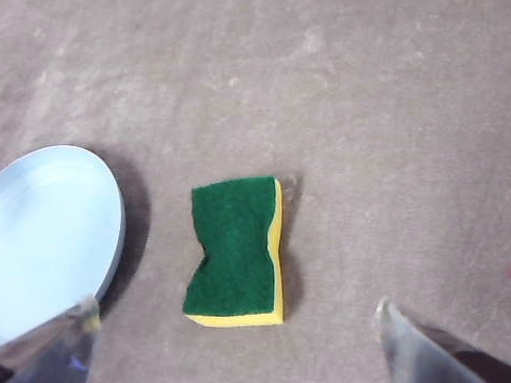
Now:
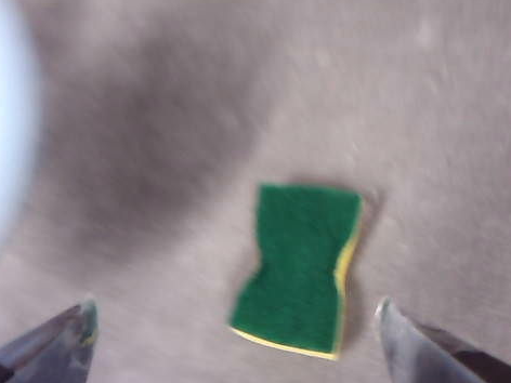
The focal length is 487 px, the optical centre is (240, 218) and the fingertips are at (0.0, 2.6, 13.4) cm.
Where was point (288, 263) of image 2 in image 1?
[223, 246]
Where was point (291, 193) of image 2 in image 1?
[217, 188]
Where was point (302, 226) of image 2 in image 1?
[230, 213]
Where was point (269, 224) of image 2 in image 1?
[202, 219]
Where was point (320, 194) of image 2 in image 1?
[240, 183]
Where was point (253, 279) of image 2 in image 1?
[198, 269]
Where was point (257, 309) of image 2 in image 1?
[204, 293]
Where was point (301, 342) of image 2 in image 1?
[244, 308]
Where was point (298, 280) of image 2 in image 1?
[234, 258]
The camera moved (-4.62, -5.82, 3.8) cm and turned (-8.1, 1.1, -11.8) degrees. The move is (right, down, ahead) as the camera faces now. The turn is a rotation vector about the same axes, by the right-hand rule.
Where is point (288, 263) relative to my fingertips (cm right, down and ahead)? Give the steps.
Same point in image 1: (223, 246)
Lens distortion: small
Without the rotation = (223, 246) rotated by (8.1, -1.1, 11.8) degrees = (215, 172)
Shift in y = 172 - 263 = -91 px
Pixels from centre = 172 - 218 = -46 px
Depth = (focal length × move down - pixels from centre × move ahead) / shift = (487 × (-5.82) - (-46) × 3.8) / (-91) = (-2834.34 - (-174.8)) / (-91) = -2659.54 / (-91) = 29.2 cm
Right of the camera = (x - centre x) × depth / focal length = (288 - 240) × 29.2 / 487 = 2.9 cm
Down from the camera = (y - centre y) × depth / focal length = (263 - 218) × 29.2 / 487 = 2.7 cm
From the fingertips = (right, down, depth) - fingertips = (2.9, 2.7, 29.2) - (0.0, 2.6, 13.4) = (2.9, 0.1, 15.8) cm
Is that point where the fingertips would close? no
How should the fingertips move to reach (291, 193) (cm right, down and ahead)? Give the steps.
Same point in image 1: (217, 188)
Lens distortion: small
Without the rotation = (217, 188) rotated by (8.1, -1.1, 11.8) degrees = (221, 113)
Shift in y = 113 - 193 = -80 px
Pixels from centre = 113 - 218 = -105 px
Depth = (focal length × move down - pixels from centre × move ahead) / shift = (487 × (-5.82) - (-105) × 3.8) / (-80) = (-2834.34 - (-399)) / (-80) = -2435.34 / (-80) = 30.4 cm
Right of the camera = (x - centre x) × depth / focal length = (291 - 240) × 30.4 / 487 = 3.2 cm
Down from the camera = (y - centre y) × depth / focal length = (193 - 218) × 30.4 / 487 = -1.6 cm
From the fingertips = (right, down, depth) - fingertips = (3.2, -1.6, 30.4) - (0.0, 2.6, 13.4) = (3.2, -4.2, 17.0) cm
Is that point where the fingertips would close? no
